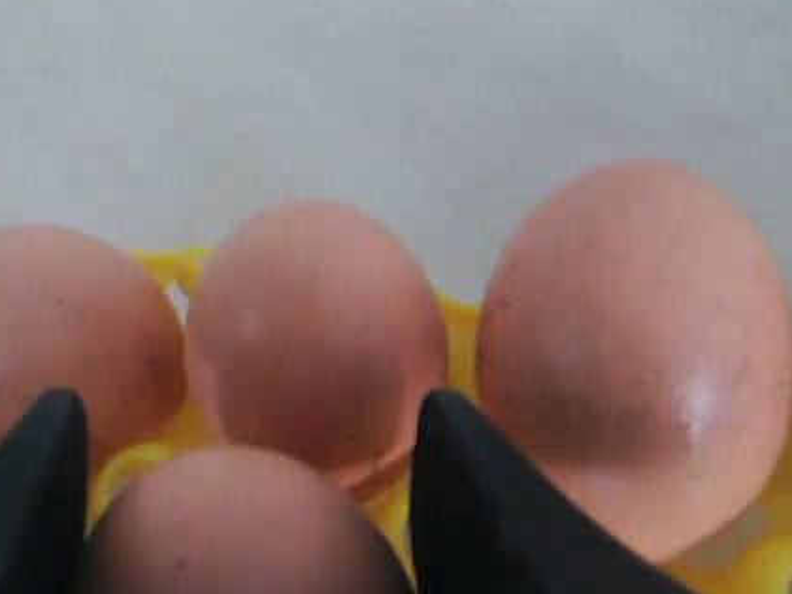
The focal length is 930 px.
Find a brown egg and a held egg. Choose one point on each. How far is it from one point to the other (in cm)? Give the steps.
Brown egg: at (236, 579), depth ≈ 9.3 cm
Held egg: at (312, 325), depth ≈ 13.4 cm
Gap across the image ≈ 2.2 cm
Depth gap = 13.4 - 9.3 = 4.1 cm
Straight-line distance = √(gap across the image² + depth gap²) = √(2.2² + 4.1²) = 4.7 cm
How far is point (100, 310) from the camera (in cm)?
15.8
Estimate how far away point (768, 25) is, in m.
0.223
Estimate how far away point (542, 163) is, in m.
0.221
